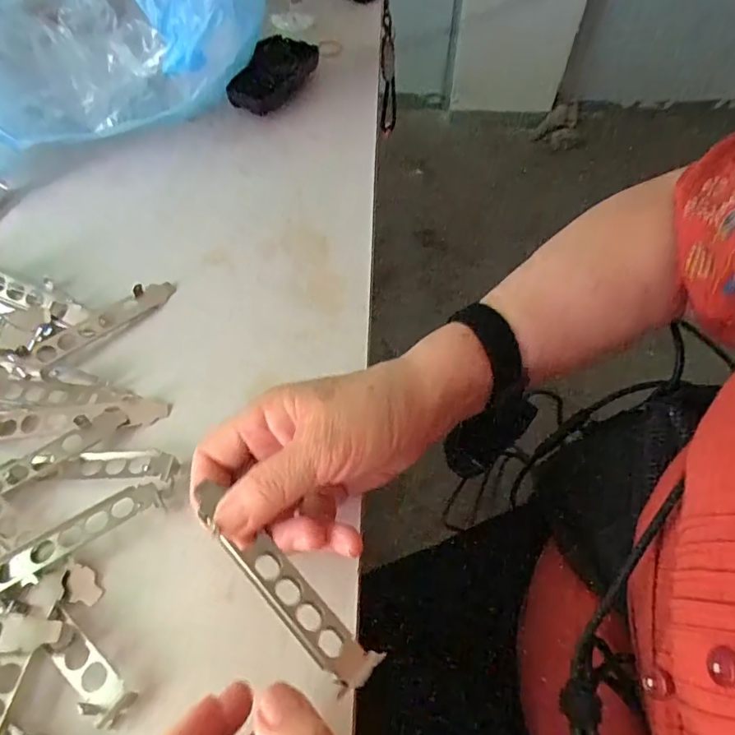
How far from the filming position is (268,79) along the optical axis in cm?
51.4

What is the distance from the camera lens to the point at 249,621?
286mm

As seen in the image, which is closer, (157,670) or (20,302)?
(157,670)

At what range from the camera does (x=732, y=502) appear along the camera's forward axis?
208mm

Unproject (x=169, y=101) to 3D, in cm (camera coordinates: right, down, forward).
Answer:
(-18.2, -24.4, 47.7)

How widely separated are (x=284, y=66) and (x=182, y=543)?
1.501 feet

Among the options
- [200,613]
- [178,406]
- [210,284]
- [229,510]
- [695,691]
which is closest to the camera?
[695,691]

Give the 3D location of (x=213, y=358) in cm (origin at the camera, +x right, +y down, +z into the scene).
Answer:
(-11.1, -0.6, 37.3)

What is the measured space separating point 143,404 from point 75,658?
5.98 inches

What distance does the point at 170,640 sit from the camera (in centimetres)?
28.2

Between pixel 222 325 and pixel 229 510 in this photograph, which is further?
pixel 222 325

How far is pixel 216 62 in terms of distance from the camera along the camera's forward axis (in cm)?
45.6

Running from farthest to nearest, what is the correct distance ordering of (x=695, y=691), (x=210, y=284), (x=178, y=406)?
(x=210, y=284)
(x=178, y=406)
(x=695, y=691)

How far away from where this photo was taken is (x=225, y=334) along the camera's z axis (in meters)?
0.38

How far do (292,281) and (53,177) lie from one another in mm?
247

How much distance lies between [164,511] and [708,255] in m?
0.35

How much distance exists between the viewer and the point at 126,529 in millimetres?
308

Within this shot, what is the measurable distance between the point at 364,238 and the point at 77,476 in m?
0.27

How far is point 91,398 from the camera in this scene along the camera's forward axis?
35.1 centimetres

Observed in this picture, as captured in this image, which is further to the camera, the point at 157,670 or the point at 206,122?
the point at 206,122

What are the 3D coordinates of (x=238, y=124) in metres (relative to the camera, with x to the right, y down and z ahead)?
(-0.126, -0.237, 0.506)

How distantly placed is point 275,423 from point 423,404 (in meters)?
0.08

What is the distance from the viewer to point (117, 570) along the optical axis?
0.30m
